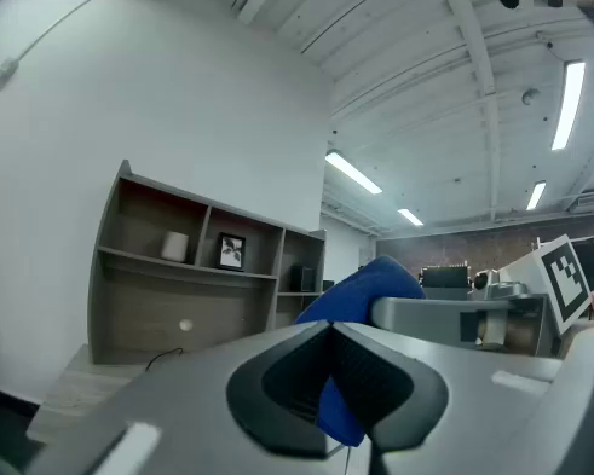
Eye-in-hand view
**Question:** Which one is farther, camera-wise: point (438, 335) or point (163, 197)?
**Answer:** point (163, 197)

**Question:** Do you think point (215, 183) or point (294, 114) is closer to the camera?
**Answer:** point (215, 183)

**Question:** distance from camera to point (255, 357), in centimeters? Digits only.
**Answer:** 7.0

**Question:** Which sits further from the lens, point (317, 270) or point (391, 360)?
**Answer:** point (317, 270)

